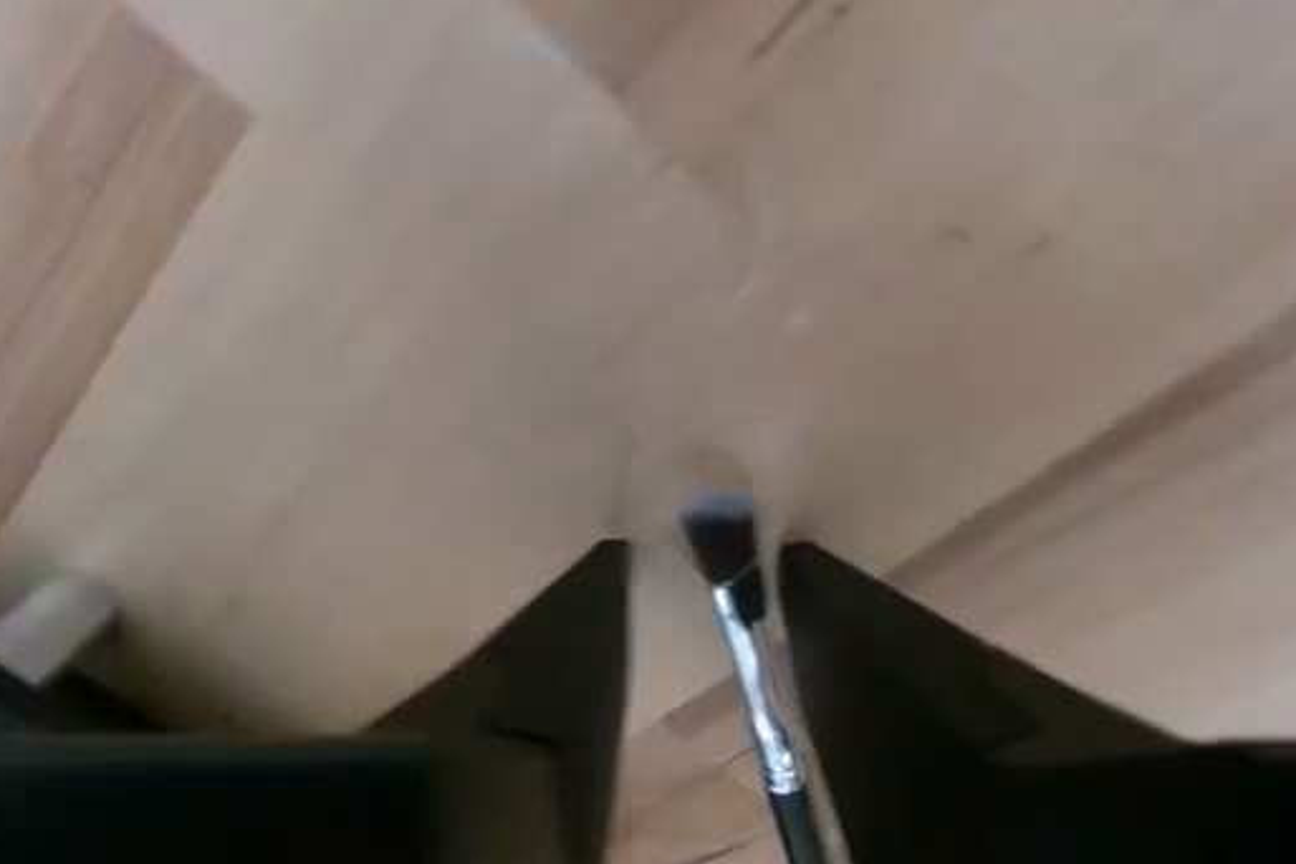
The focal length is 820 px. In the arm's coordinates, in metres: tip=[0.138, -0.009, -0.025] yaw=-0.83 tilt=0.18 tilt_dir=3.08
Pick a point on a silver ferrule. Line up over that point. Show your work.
Silver ferrule: at (738, 642)
Going straight down, the gripper lands at: (713, 584)
Error right in the image ≈ 0.003 m
Error up in the image ≈ -0.007 m
Image right, in the arm's axes = (cos(yaw), sin(yaw)) = (cos(-0.83), sin(-0.83)) = (0.675, -0.738)
Image up, in the arm's axes = (-sin(yaw), cos(yaw)) = (0.738, 0.675)
Move = error right × image right + error up × image up = 0.003 × (0.675, -0.738) + (-0.007) × (0.738, 0.675) = (-0.003, -0.007) m
Target = tip + move = (0.138, -0.009) + (-0.003, -0.007) = (0.135, -0.016) m
Distance to move = √((-0.003)² + (-0.007)²) = 0.008 m
Lined up before moving (within 0.02 m)? 0.008 < 0.02, so yes
